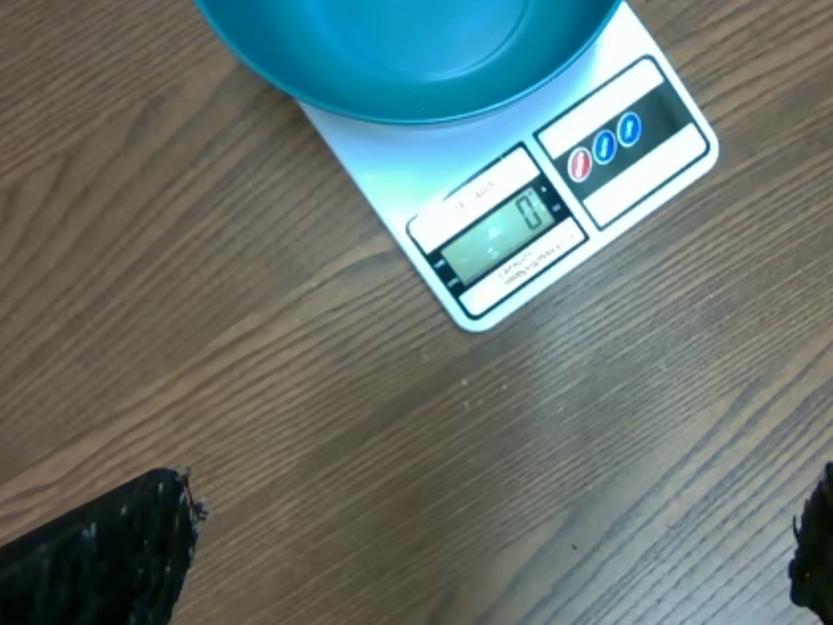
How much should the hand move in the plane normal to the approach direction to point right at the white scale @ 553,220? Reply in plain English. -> The in-plane displacement from the gripper axis to the white scale @ 553,220 amounts to 0.8 inches right and 1.4 inches down.
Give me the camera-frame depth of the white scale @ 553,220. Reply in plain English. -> Measured from the camera, the white scale @ 553,220 is 11.9 inches away.
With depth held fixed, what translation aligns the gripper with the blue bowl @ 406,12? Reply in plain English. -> Aiming the tool tip at the blue bowl @ 406,12 without moving forward requires 1.8 inches left and 2.1 inches up.
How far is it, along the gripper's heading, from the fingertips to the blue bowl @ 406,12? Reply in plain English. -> The forward distance from the fingertips along the gripper's axis to the blue bowl @ 406,12 is 9.6 inches.
